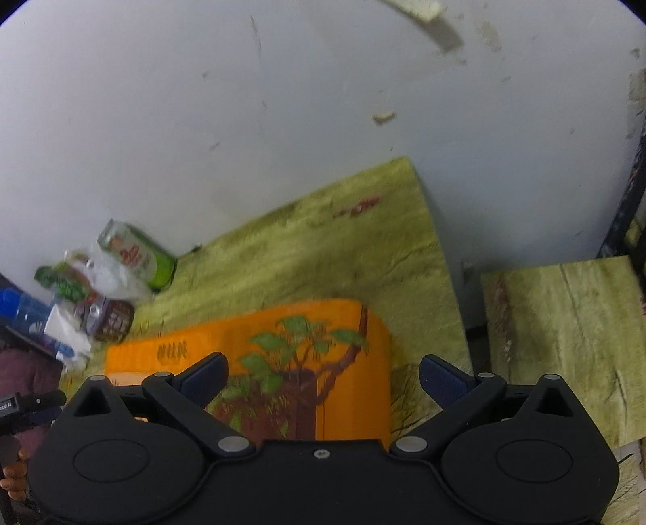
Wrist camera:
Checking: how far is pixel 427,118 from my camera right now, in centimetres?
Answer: About 33.5 cm.
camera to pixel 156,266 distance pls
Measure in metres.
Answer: About 0.510 m.
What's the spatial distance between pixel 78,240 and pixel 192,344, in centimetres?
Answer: About 49.8 cm.
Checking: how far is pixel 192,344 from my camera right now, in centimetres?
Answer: About 26.2 cm.
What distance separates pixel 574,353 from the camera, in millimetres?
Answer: About 392 mm.
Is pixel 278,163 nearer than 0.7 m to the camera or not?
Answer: Yes.
